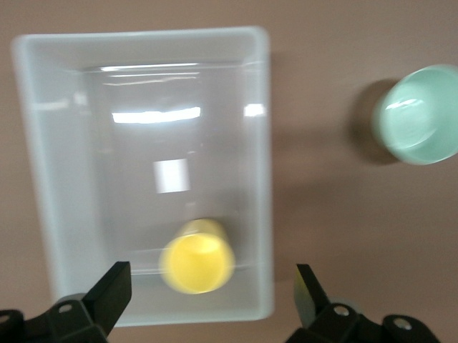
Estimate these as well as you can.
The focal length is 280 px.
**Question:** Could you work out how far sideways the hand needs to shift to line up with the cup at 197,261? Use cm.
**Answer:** left 3.3 cm

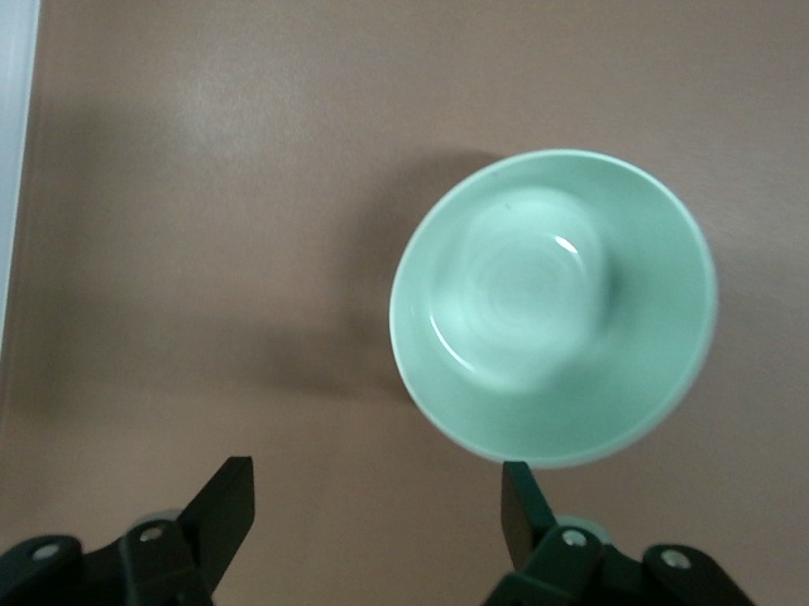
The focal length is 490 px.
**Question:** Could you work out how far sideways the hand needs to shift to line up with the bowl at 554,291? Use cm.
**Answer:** right 7.5 cm

